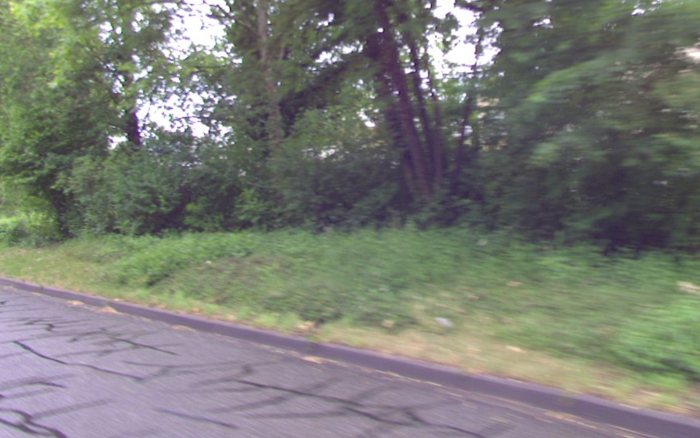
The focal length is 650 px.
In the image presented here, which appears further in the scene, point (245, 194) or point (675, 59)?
point (245, 194)

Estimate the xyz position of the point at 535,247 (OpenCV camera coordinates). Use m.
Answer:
(2.44, 0.36, 8.35)

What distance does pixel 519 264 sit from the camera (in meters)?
8.37

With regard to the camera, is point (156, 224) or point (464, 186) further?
point (156, 224)

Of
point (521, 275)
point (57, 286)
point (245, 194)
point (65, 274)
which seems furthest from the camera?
point (245, 194)

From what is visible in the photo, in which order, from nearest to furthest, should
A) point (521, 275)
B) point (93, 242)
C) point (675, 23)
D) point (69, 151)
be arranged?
point (675, 23) < point (521, 275) < point (93, 242) < point (69, 151)

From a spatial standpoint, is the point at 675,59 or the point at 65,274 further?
the point at 65,274

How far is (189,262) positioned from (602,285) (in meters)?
7.07

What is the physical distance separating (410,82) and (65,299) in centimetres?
713

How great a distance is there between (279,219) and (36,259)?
6.92 meters

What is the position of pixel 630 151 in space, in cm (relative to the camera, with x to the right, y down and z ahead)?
(319, -74, 707)

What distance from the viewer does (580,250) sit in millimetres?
8736

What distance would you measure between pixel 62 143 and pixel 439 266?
1619 centimetres

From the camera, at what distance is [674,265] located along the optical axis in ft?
22.4

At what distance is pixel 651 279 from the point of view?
6.58 metres

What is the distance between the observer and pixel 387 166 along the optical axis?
12.8 m

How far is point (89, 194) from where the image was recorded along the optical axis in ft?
61.8

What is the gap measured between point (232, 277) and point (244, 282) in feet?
1.53

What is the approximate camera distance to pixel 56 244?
2159cm

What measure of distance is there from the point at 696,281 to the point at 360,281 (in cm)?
409

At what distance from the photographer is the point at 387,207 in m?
12.8

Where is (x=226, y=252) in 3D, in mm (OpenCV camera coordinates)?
(-2138, 557, 11721)

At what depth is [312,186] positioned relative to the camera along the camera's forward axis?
13.4m
